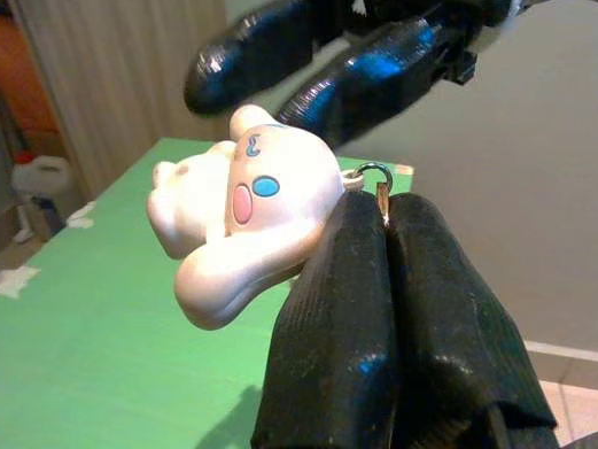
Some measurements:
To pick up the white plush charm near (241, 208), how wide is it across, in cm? 4.6 centimetres.
